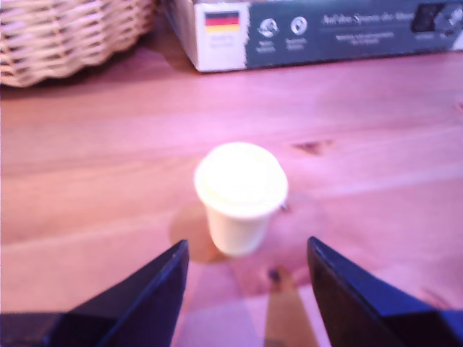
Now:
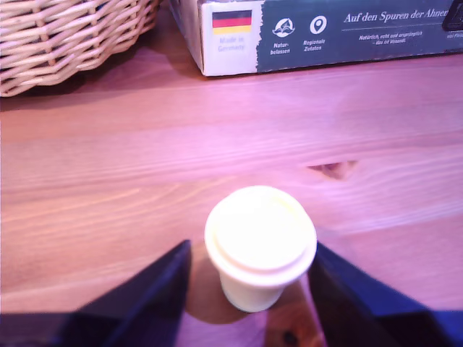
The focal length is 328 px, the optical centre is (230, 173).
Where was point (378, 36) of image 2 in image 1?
[353, 36]
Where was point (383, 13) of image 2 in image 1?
[355, 15]
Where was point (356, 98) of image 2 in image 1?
[334, 90]
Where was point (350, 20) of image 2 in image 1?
[327, 21]
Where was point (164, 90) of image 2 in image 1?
[162, 83]
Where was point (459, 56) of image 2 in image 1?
[427, 56]
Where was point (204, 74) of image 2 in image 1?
[198, 68]
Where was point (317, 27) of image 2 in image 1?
[297, 27]
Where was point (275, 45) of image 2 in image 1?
[260, 42]
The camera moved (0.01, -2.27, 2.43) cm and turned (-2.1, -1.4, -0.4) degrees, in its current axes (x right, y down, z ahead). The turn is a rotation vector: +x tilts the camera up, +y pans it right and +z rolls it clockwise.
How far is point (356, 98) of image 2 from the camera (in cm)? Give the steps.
In image 1: (334, 90)
Lens distortion: small
Corrected for the turn = (334, 90) rotated by (2.1, 1.4, 0.4) degrees = (345, 77)
Parallax in y = 77 - 98 = -21 px
Pixels from centre = 77 - 173 = -96 px
Depth = (focal length * move down - pixels from centre * move ahead) / parallax = (328 * (-2.27) - (-96) * 2.43) / (-21) = (-744.56 - (-233.28)) / (-21) = -511.28 / (-21) = 24.3 cm
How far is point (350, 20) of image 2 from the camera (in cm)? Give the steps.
In image 1: (327, 21)
Lens distortion: small
Corrected for the turn = (327, 21) rotated by (2.1, 1.4, 0.4) degrees = (339, 6)
Parallax in y = 6 - 20 = -14 px
Pixels from centre = 6 - 173 = -167 px
Depth = (focal length * move down - pixels from centre * move ahead) / parallax = (328 * (-2.27) - (-167) * 2.43) / (-14) = (-744.56 - (-405.81)) / (-14) = -338.75 / (-14) = 24.2 cm
